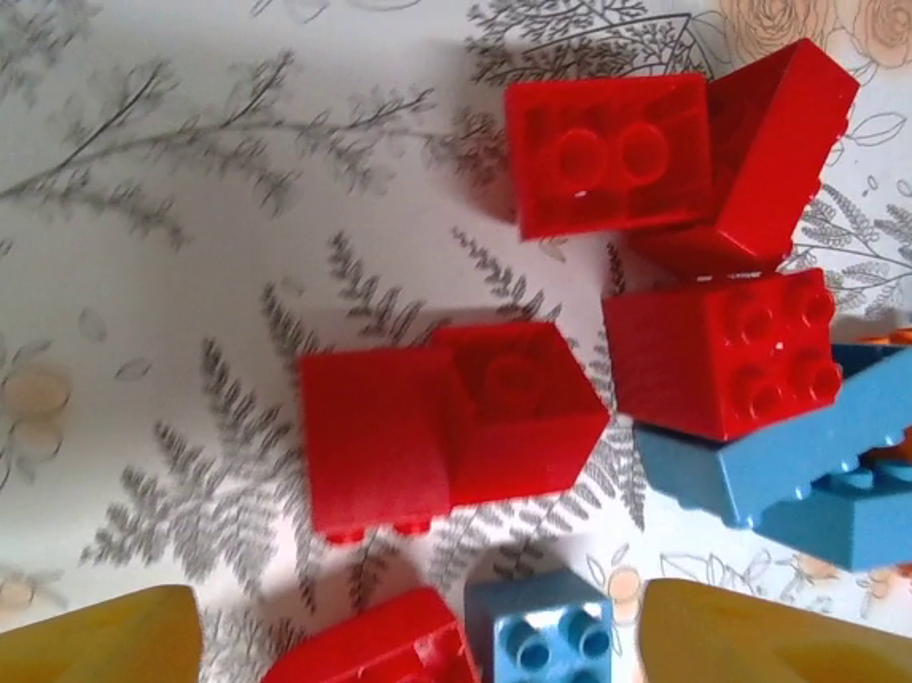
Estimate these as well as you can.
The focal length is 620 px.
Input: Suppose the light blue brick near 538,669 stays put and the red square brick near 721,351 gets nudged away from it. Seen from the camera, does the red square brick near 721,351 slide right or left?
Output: right
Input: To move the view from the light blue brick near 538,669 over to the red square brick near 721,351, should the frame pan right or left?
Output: right
